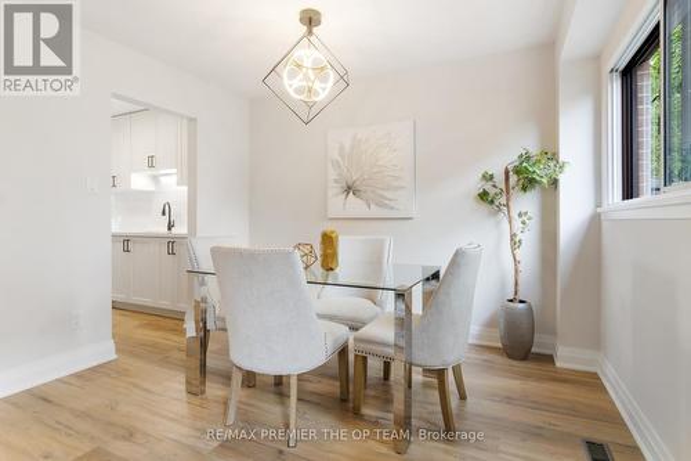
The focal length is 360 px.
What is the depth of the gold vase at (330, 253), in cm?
225.8
